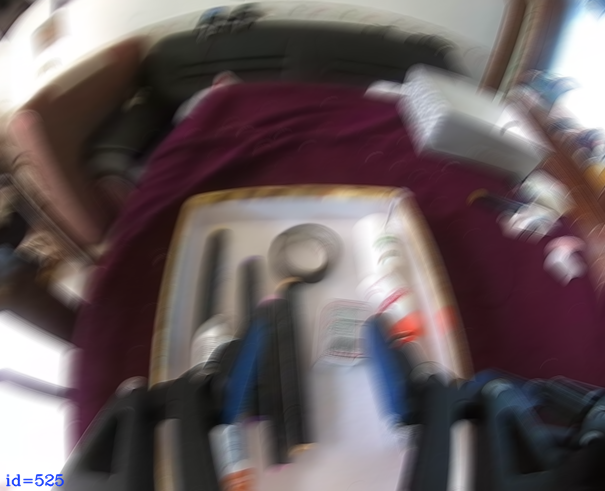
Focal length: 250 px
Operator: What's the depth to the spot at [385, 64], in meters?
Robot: 1.059
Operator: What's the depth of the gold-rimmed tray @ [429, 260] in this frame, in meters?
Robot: 0.210
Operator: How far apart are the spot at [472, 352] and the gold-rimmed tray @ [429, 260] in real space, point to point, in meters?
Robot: 0.110
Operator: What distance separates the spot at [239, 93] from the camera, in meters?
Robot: 0.481
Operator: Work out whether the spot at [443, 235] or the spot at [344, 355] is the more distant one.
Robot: spot at [443, 235]
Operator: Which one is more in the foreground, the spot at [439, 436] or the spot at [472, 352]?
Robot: spot at [439, 436]
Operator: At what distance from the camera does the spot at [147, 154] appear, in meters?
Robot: 0.923
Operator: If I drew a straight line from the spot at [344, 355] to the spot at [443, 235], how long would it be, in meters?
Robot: 0.209
